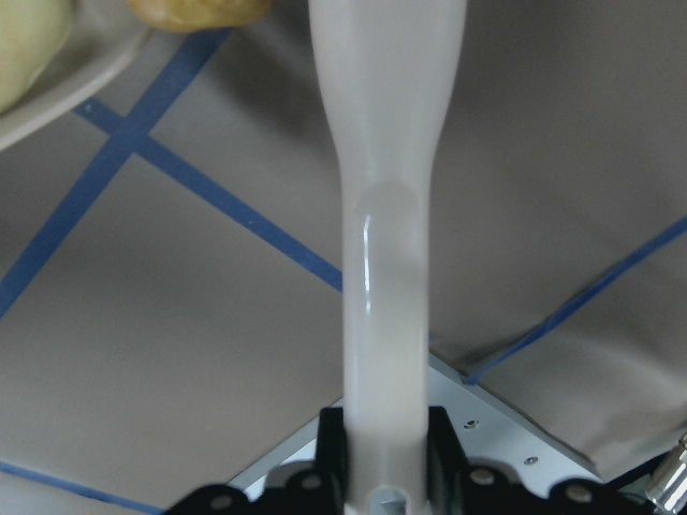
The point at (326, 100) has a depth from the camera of 5 in.
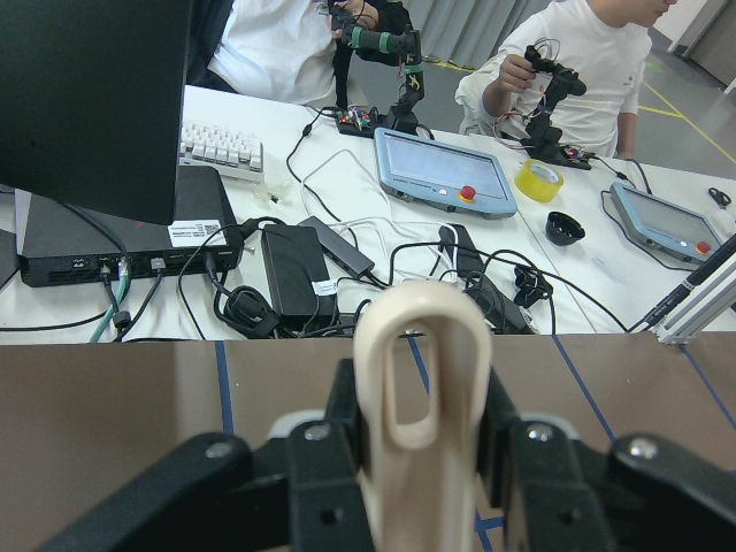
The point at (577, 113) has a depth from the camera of 64 in.
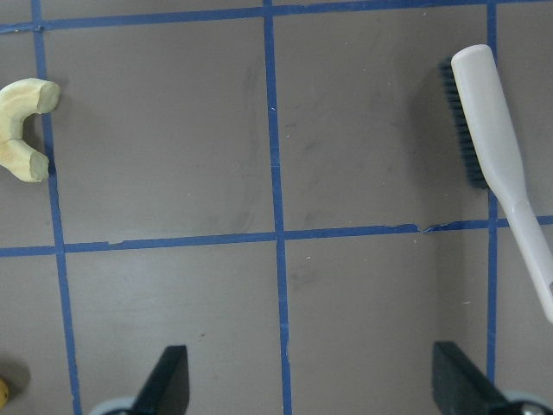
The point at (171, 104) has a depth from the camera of 17 in.
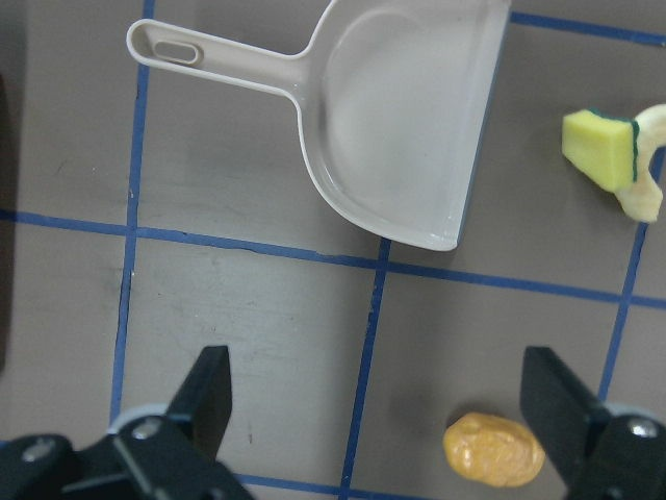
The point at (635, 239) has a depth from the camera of 18 in.
